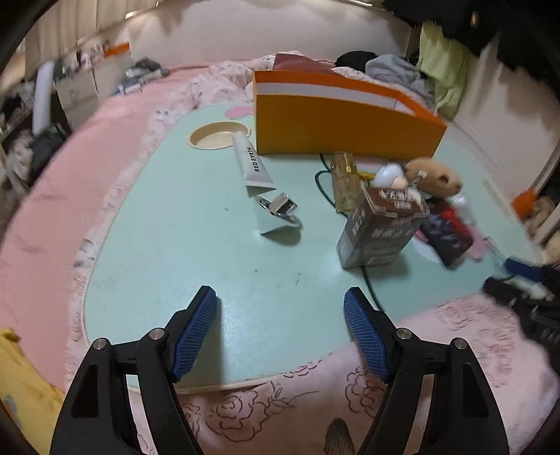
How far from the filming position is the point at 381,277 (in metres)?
0.135

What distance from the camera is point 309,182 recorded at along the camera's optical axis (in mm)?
188

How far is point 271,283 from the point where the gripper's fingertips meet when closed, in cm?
0.6

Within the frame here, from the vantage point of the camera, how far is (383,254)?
12.7 cm

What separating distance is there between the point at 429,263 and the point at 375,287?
0.061m

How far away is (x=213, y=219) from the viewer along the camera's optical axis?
0.518 feet

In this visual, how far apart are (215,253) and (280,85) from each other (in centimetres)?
24.6

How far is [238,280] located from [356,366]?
85mm

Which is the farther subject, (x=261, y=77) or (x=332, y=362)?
(x=261, y=77)

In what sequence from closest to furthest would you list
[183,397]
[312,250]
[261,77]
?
[183,397]
[312,250]
[261,77]

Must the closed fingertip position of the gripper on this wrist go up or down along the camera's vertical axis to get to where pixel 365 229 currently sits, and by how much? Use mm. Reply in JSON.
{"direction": "up", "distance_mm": 38}

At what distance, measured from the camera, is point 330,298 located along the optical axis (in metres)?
0.125

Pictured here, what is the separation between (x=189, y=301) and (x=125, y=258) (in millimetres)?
67

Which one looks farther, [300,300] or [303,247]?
[303,247]

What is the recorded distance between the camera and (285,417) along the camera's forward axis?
7.4 centimetres

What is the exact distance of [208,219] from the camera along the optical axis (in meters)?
0.158

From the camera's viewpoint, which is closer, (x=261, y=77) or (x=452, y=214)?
(x=452, y=214)

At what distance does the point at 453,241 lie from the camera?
0.426ft

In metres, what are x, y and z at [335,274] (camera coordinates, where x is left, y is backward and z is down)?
(-0.037, -0.136, 0.026)

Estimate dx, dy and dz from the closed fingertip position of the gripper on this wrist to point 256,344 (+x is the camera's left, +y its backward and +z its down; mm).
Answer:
(12, 23, 26)

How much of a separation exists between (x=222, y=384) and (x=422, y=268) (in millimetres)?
160

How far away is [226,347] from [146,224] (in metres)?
0.116

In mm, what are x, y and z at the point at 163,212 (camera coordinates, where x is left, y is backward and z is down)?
(96, -160, -18)

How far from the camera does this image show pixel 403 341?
0.214 feet

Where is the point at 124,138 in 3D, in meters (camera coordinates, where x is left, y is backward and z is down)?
(0.509, -0.520, -0.315)

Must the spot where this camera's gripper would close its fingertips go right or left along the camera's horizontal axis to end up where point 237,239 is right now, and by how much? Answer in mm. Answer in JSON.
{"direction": "left", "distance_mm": 29}

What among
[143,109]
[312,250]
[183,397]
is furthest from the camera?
[143,109]
